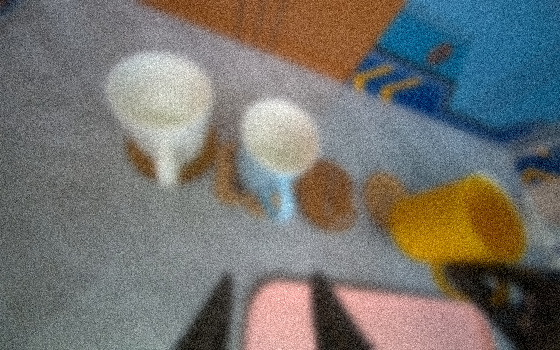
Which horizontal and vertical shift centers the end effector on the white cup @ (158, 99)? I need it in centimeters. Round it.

left by 12 and up by 6

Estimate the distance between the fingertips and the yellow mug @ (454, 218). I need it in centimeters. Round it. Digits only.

21

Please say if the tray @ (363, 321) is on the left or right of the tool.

right

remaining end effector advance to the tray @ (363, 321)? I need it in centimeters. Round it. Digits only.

9

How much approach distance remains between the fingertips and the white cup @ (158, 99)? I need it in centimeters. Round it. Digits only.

17

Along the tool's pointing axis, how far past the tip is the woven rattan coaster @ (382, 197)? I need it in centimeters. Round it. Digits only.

23

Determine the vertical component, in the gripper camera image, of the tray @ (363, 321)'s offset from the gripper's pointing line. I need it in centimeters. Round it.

down by 19

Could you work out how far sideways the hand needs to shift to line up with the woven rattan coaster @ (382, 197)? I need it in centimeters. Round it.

right by 20

